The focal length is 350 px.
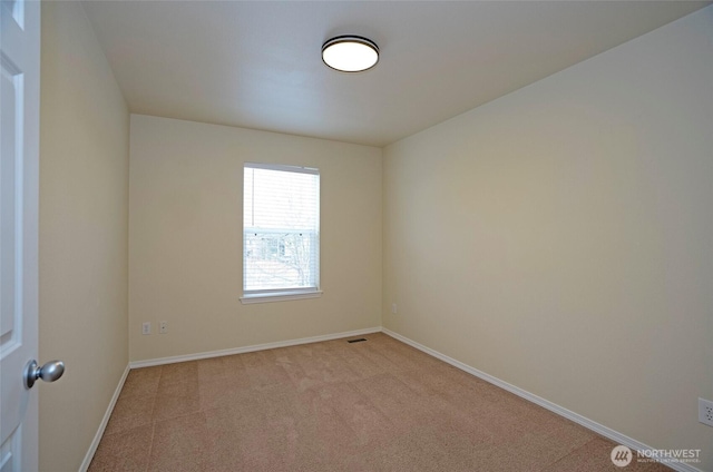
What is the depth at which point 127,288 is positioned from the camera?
10.9 ft

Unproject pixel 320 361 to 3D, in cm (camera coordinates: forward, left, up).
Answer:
(358, 37, -129)

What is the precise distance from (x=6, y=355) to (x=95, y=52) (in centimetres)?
209

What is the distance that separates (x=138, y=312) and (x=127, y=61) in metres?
2.29

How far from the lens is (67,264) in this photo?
5.46 feet

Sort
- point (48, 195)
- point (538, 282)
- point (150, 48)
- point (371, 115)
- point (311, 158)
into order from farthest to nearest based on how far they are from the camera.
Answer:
point (311, 158) → point (371, 115) → point (538, 282) → point (150, 48) → point (48, 195)

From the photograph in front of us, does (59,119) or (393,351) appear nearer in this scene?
(59,119)

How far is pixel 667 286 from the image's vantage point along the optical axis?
2.00 m

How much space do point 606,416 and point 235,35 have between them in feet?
11.1

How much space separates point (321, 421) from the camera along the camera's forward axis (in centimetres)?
244

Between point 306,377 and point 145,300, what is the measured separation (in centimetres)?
181

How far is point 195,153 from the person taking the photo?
12.1ft

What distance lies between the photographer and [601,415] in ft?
7.54

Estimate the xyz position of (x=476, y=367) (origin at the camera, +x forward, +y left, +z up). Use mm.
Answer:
(3246, -1122, -1236)

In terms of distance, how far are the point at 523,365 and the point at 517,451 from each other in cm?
85

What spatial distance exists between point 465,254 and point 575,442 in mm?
1678

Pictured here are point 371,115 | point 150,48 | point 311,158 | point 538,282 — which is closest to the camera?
point 150,48

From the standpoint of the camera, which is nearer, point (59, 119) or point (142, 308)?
point (59, 119)

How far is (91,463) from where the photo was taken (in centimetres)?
197

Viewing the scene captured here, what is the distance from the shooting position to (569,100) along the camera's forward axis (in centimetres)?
249

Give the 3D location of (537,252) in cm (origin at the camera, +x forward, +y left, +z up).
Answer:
(272, -142, -13)

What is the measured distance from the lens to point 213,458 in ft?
6.68

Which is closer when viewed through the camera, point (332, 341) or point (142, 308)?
point (142, 308)
